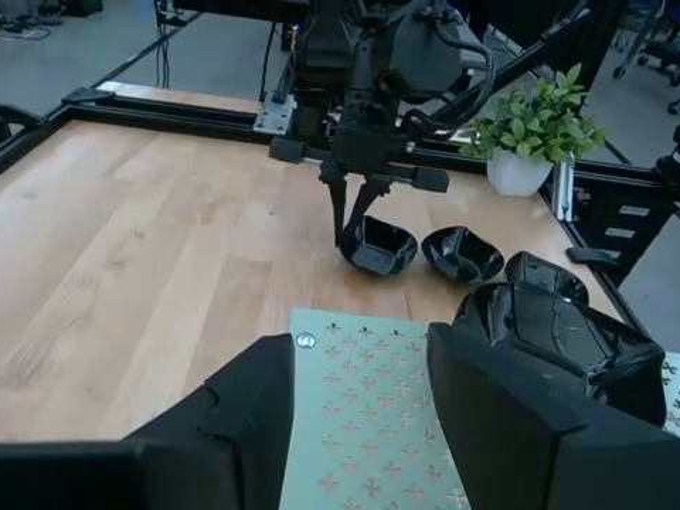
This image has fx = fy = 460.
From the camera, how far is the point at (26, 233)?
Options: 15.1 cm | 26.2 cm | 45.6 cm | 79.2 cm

45.6 cm

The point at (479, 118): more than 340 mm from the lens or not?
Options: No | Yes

Yes

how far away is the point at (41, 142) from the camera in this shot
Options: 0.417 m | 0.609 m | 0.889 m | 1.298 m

0.609 m

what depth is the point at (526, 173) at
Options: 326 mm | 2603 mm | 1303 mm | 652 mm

652 mm

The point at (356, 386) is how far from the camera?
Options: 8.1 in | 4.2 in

8.1 in

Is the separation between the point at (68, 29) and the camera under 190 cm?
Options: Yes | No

No

